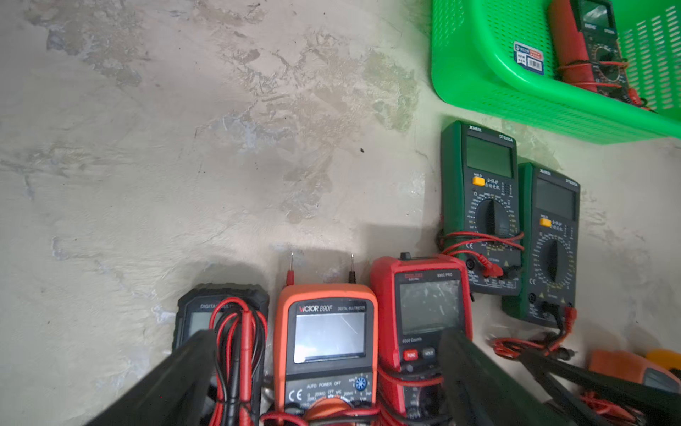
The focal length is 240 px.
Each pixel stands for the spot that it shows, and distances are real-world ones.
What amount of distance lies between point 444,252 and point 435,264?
0.04 meters

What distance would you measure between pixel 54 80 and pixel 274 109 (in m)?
0.17

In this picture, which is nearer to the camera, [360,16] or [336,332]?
[336,332]

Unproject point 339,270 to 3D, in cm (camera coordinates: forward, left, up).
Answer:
(23.0, -0.7, -5.6)

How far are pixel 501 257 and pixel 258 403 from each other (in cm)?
24.7

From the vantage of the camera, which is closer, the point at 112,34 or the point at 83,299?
the point at 83,299

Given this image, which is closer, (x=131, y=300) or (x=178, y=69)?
(x=131, y=300)

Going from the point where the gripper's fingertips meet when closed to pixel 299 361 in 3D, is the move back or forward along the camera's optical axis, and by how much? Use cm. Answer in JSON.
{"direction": "forward", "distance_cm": 7.5}

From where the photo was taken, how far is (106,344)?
0.18 m

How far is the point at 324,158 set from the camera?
0.24 m

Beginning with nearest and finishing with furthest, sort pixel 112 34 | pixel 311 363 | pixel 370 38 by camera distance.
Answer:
pixel 311 363 < pixel 112 34 < pixel 370 38

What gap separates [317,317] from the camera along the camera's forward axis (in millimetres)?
178

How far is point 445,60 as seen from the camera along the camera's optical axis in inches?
9.68

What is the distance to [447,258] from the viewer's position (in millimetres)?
212

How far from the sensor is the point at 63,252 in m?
0.18

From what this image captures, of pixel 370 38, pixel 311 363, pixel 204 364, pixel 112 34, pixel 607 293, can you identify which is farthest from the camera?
pixel 607 293

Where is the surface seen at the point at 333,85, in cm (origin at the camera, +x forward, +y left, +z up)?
(25.2, -0.2, 12.1)

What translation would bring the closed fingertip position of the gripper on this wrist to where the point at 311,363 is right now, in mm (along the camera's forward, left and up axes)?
(77, 15, -55)

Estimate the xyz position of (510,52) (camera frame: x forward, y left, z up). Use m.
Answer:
(0.319, -0.241, 0.196)

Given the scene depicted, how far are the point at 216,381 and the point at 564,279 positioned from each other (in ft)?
1.17

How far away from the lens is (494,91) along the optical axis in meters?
0.23

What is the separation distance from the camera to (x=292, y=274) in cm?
21.2

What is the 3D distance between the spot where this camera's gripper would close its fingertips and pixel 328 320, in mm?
90

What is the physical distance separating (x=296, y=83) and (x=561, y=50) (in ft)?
1.20

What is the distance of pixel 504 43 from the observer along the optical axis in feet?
1.04

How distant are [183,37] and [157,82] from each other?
4.8cm

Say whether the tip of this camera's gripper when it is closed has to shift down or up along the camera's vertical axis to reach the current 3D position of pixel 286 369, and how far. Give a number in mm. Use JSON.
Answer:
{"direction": "down", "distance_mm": 56}
